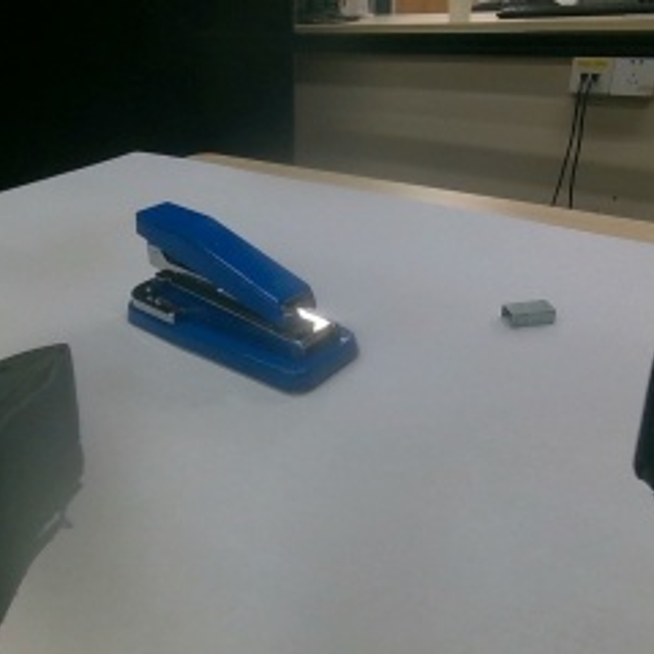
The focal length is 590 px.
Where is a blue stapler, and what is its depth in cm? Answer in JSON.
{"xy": [224, 303], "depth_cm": 29.5}
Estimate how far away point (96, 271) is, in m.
0.396
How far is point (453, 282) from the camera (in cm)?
35.3
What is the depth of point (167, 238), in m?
0.304
